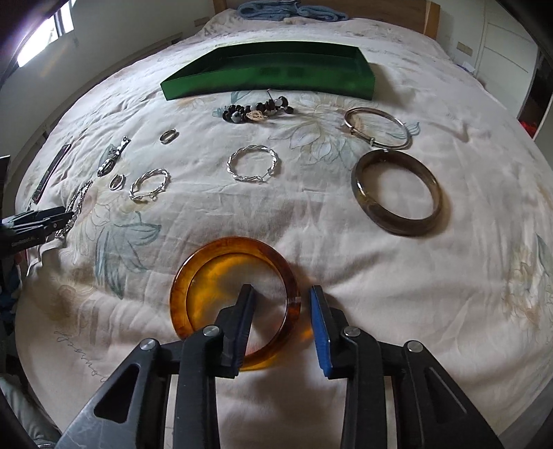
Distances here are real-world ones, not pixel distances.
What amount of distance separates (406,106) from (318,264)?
240mm

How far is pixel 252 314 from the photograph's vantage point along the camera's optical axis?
9.7cm

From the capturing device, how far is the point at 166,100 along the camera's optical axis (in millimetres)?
249

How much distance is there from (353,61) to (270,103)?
278mm

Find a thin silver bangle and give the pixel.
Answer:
(378, 127)

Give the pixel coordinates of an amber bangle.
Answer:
[235,300]

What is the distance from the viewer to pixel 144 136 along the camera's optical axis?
19.9 cm

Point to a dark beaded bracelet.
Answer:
(259,107)

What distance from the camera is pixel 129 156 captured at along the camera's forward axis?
0.186m

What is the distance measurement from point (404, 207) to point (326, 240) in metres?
0.064

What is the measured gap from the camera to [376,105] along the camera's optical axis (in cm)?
19.7

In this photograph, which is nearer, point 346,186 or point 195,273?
point 195,273

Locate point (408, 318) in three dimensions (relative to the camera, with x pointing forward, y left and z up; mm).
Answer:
(96, -70, -46)

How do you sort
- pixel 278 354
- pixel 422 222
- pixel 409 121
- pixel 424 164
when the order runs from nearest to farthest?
1. pixel 278 354
2. pixel 422 222
3. pixel 424 164
4. pixel 409 121

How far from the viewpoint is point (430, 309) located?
0.317ft

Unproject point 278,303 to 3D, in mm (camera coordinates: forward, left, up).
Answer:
(110, 2, -36)

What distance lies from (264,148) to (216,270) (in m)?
0.103

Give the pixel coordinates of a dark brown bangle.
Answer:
(397, 193)

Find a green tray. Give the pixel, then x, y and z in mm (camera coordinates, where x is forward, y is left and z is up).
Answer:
[270, 74], at (206, 14, 196)

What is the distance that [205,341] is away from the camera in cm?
6.7

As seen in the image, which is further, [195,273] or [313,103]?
[313,103]

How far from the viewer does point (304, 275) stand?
0.115 metres
